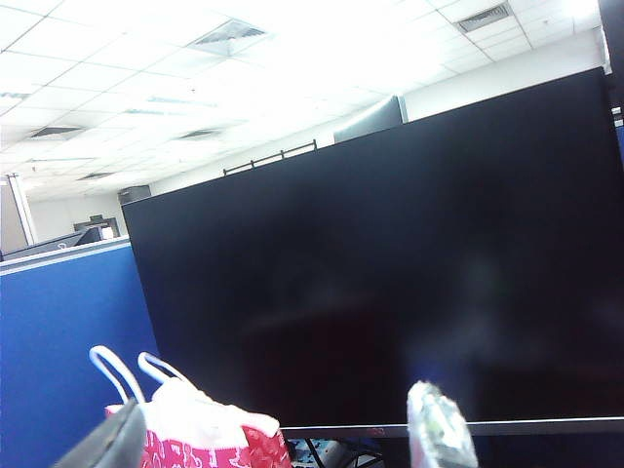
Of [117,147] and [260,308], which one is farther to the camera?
[117,147]

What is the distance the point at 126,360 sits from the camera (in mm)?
889

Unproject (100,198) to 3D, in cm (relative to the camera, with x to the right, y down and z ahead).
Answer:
(-341.8, -53.9, 702.8)

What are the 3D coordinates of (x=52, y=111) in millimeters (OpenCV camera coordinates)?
(-2873, -1310, 4822)

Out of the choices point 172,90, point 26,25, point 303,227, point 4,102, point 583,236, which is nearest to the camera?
point 583,236

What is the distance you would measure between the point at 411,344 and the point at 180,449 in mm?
270

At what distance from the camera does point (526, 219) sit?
1.495 feet

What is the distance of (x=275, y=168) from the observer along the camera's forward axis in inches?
21.66

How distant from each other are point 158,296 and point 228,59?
15.175 feet

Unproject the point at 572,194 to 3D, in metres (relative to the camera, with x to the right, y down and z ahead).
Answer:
(0.250, -0.037, 0.437)

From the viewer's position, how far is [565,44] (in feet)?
21.416

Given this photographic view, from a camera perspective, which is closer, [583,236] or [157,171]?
[583,236]

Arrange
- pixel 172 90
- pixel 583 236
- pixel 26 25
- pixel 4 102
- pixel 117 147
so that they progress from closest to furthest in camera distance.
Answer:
pixel 583 236 < pixel 26 25 < pixel 4 102 < pixel 172 90 < pixel 117 147

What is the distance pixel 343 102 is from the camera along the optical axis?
7.105m

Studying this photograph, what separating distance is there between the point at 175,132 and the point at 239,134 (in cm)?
103.5

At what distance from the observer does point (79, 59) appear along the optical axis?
4024 millimetres

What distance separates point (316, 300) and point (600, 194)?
325 millimetres

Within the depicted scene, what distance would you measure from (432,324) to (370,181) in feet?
0.583

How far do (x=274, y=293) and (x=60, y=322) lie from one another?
466 millimetres

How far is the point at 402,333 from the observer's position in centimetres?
52.2

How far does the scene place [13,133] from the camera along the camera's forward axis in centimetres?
505.4

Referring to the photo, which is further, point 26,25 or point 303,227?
point 26,25

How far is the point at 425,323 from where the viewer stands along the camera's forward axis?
20.06 inches
